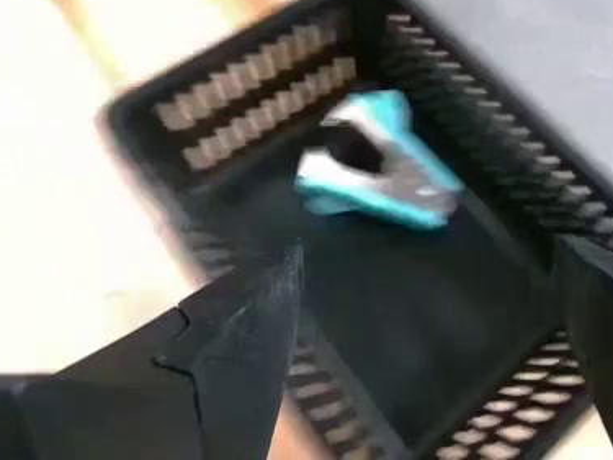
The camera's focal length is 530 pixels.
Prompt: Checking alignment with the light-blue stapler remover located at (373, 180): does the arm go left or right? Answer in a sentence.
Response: Relative to the end effector, the light-blue stapler remover located at (373, 180) falls on the left.

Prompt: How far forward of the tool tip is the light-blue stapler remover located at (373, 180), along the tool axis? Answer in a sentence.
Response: In the gripper's forward direction, the gap from the tips to the light-blue stapler remover located at (373, 180) measures 8.3 cm.

